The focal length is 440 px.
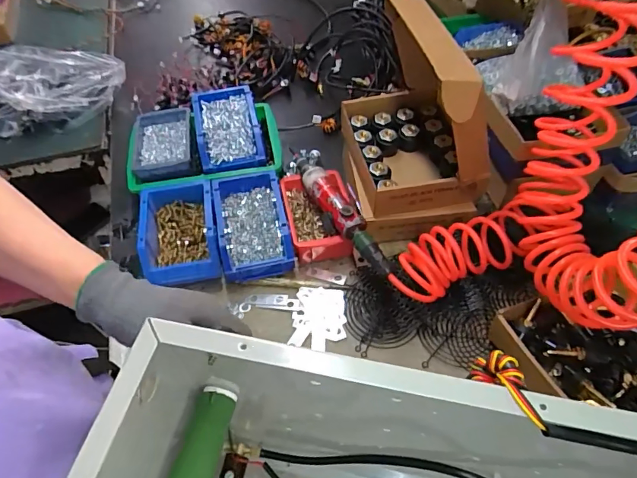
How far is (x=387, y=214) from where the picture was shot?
651 millimetres

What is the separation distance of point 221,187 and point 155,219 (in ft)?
0.37

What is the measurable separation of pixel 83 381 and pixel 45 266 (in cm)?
9.7

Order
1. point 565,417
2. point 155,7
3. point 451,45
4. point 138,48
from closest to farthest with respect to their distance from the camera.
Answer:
point 565,417 → point 451,45 → point 138,48 → point 155,7

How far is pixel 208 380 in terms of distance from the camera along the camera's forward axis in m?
0.35

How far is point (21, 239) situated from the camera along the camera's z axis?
0.33m

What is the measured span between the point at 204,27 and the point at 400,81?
51.0cm

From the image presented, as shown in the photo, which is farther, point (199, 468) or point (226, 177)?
point (226, 177)

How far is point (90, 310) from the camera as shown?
0.34 meters

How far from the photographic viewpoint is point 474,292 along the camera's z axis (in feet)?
2.00

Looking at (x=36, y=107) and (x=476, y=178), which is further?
(x=36, y=107)

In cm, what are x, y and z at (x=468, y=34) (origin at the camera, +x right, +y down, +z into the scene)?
(29.8, -40.5, 88.2)

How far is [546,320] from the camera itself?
0.58 m

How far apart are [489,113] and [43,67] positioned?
0.83 m

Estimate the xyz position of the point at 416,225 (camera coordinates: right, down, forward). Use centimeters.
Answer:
(14.9, -2.0, 67.0)

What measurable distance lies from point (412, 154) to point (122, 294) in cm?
53.7

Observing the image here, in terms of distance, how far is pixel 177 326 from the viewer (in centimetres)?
26.9

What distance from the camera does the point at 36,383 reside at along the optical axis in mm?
274

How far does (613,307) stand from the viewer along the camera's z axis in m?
0.39

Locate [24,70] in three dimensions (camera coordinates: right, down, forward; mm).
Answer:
(-598, -343, 904)

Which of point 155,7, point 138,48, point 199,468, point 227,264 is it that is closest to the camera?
point 199,468

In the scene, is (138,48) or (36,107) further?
(138,48)

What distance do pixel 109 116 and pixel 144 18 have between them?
438mm
